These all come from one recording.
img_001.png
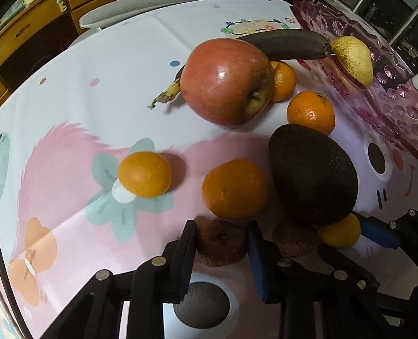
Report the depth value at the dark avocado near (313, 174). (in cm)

9.6

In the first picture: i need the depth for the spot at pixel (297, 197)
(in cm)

10.3

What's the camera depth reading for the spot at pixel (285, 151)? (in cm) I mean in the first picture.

11.4

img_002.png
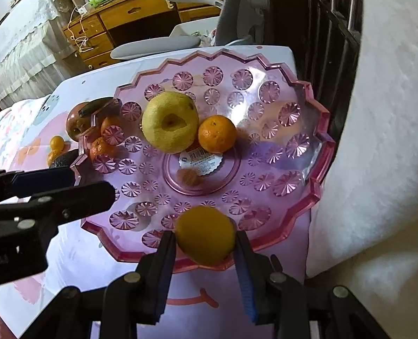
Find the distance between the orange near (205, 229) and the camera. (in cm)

10.2

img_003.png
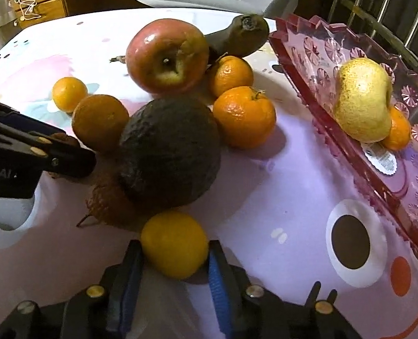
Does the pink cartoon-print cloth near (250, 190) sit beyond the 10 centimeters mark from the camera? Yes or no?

Yes

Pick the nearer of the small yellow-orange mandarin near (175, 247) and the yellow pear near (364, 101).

small yellow-orange mandarin

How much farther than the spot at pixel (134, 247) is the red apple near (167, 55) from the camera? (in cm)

4.8

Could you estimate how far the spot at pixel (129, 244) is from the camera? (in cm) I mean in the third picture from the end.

12.0

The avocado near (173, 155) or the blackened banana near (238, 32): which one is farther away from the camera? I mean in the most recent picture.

blackened banana

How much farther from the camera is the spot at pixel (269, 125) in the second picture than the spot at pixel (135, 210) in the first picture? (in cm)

10.9

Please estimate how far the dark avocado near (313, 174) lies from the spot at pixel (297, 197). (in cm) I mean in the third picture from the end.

1.8

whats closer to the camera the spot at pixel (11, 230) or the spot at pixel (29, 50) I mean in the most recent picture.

spot at pixel (11, 230)

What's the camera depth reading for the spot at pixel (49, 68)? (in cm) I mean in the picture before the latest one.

116.9

